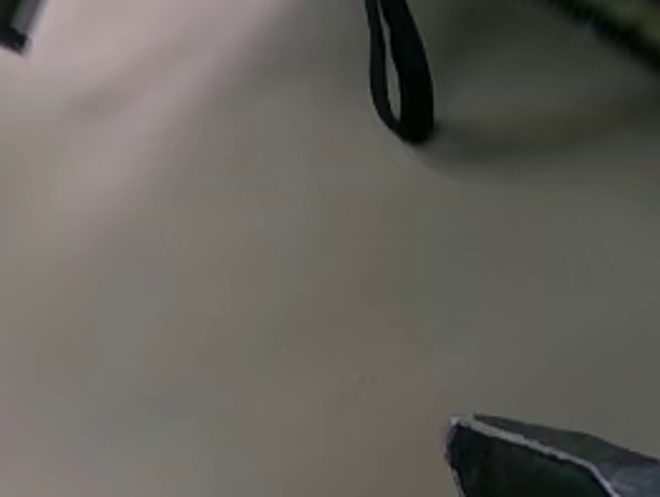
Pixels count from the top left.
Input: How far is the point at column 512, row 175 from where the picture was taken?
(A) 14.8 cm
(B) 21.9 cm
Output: (B) 21.9 cm
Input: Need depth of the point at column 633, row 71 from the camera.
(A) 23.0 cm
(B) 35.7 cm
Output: (A) 23.0 cm
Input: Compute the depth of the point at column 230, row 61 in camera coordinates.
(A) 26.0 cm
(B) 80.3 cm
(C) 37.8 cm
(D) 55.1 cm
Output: (A) 26.0 cm
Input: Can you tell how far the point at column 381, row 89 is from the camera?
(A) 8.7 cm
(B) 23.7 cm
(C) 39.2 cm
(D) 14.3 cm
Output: (B) 23.7 cm
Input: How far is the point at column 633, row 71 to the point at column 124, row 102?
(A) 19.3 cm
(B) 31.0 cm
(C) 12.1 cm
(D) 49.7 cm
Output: (C) 12.1 cm
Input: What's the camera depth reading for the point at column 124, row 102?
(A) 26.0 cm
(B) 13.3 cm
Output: (A) 26.0 cm
